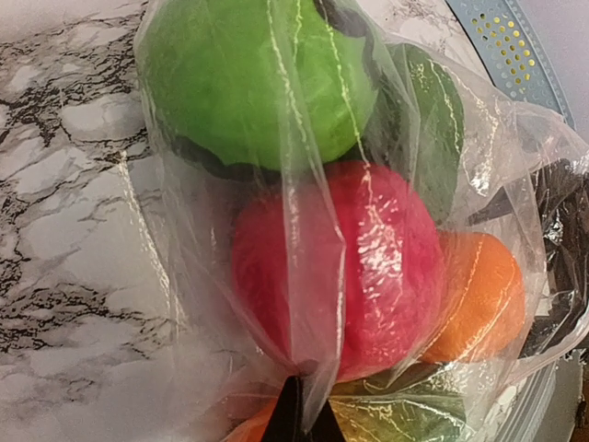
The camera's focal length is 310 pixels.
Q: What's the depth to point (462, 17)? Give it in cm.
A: Approximately 33.9 cm.
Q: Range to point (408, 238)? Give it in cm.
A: Close to 9.9 cm.
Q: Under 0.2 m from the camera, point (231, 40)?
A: Yes.
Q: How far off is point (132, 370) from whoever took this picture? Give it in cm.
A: 10.0 cm from the camera.
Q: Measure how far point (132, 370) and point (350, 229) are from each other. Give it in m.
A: ~0.097 m
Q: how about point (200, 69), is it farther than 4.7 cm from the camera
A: Yes.
